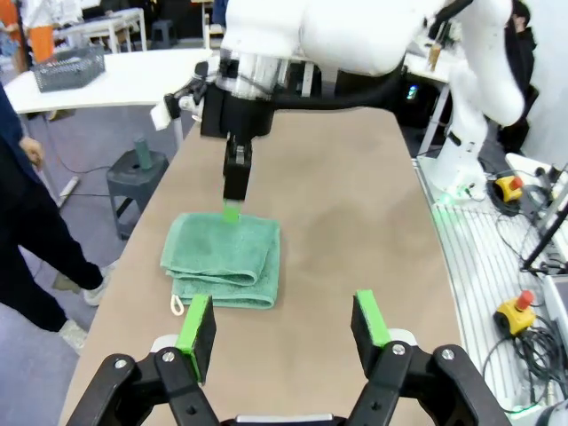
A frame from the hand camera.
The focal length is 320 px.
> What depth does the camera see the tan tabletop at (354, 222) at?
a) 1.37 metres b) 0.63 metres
b)
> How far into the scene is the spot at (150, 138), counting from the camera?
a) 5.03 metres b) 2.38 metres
b)
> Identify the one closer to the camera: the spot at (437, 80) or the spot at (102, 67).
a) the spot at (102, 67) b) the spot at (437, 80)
a)
